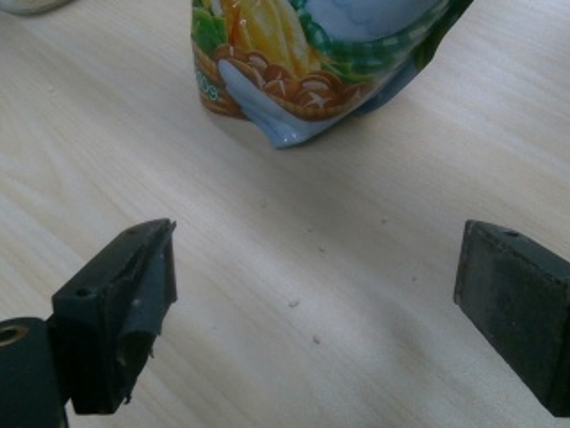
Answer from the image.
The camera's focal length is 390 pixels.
### Of the pouch at (312,63) and point (84,68), which has the smaller depth? Tell me briefly.
The pouch at (312,63).

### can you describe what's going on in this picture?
two dark gripper jaws are open over a pale wood-grain surface with a few small crumbs on it. a colorful printed pouch stands near the top, partly cut off by the frame. a bit of another light-colored object shows in the top left corner.

### Would you say point (212,139) or point (82,345) is farther from the camera? Tell me briefly.
Point (212,139), by depth.

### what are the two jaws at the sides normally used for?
gripping and picking things up

### What's the additional depth of point (150,157) compared with point (342,318)? Report lengths in millimeters. Tell me briefly.
My estimate is 29 mm.

### Give me the depth of point (385,172). Report lengths in millimeters. Tell me briefly.
Its depth is about 151 mm.

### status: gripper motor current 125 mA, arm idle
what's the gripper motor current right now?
125 mA

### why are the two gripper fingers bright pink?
they're not pink, they're black

